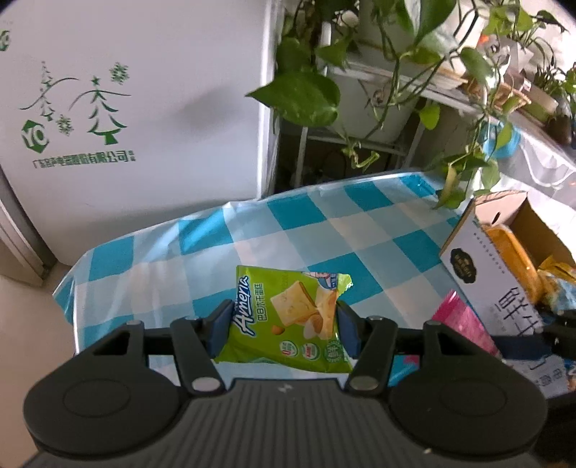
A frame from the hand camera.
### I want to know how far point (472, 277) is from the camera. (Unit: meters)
Approximately 0.224 meters.

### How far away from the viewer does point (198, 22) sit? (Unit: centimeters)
Approximately 16.3 centimeters.

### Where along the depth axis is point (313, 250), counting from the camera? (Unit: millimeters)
Approximately 272 millimeters.

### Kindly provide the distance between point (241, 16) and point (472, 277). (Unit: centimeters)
Approximately 32.4 centimeters.

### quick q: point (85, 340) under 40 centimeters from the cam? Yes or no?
Yes.

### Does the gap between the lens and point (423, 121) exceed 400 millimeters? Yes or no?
No.

